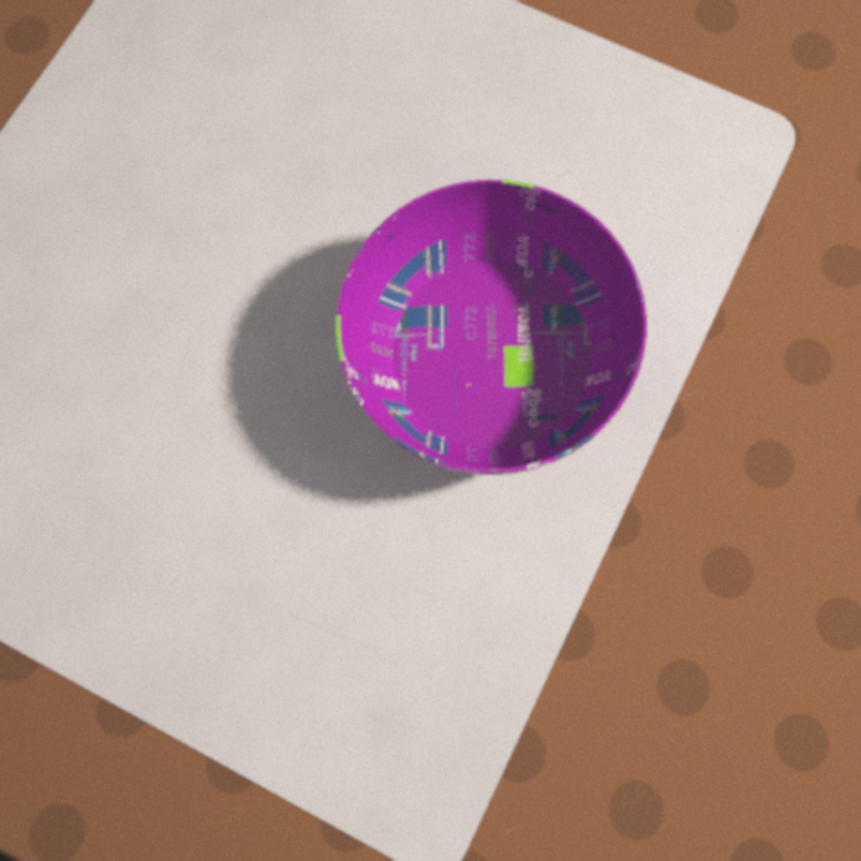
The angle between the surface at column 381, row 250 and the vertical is 11°.
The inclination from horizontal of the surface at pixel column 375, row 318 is 59°.
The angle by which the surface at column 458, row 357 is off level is 0°.
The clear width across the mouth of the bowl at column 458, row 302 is 0.096 m.
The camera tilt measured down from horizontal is 76°.
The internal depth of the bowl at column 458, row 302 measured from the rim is 0.032 m.
